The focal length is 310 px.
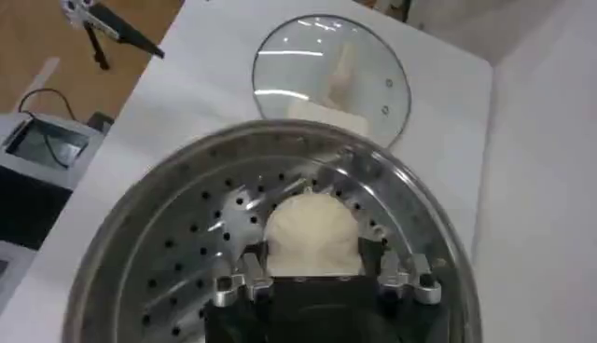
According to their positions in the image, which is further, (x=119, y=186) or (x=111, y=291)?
(x=119, y=186)

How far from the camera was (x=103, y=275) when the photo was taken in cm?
21.1

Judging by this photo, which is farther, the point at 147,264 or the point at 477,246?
the point at 477,246

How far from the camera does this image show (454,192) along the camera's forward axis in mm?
511

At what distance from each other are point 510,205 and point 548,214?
68mm

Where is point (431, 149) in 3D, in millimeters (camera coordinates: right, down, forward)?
(228, -46, 528)

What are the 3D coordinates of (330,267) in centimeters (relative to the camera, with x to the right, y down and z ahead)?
(1.9, 5.9, 19.5)

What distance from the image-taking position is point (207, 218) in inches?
11.28

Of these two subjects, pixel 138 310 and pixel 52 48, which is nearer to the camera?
pixel 138 310

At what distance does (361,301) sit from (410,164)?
16.95 inches

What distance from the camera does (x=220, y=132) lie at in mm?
238

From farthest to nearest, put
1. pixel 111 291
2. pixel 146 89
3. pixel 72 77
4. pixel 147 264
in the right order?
1. pixel 72 77
2. pixel 146 89
3. pixel 147 264
4. pixel 111 291

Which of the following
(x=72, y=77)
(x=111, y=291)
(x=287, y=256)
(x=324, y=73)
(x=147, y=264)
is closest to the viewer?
(x=287, y=256)

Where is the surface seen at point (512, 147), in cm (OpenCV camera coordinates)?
(35.0, -4.7, 49.6)

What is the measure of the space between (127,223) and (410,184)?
8.80 inches

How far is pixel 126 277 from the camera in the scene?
253 mm

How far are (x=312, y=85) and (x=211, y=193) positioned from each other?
30.2 centimetres

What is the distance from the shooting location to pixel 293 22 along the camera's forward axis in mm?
541

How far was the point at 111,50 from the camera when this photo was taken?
121.0 centimetres

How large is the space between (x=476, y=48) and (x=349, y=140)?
2.241 feet

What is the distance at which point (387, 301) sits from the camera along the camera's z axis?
0.119 metres

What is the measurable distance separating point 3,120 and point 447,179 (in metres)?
1.180

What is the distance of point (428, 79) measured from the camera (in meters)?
0.570
